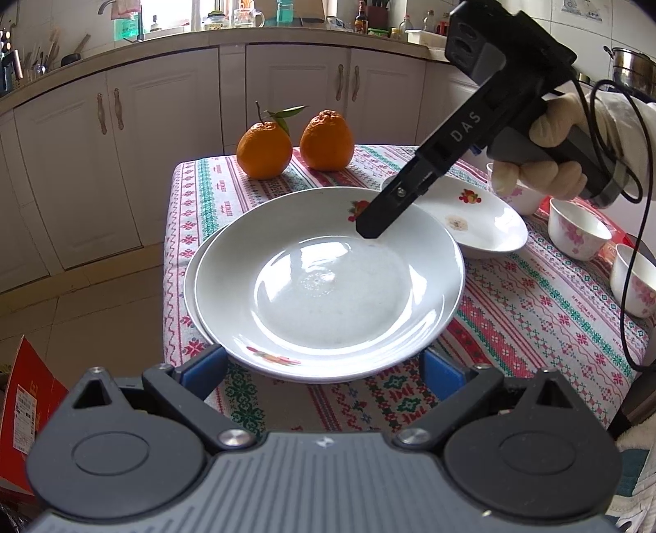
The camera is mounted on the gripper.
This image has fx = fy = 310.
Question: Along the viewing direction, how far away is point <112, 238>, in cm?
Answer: 95.1

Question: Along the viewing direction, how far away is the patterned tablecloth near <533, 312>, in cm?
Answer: 23.9

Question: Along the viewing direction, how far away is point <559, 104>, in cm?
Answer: 14.2

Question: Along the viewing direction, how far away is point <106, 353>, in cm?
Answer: 80.1

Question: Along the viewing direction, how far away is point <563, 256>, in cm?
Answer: 32.5

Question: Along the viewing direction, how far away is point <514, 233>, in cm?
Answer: 30.9

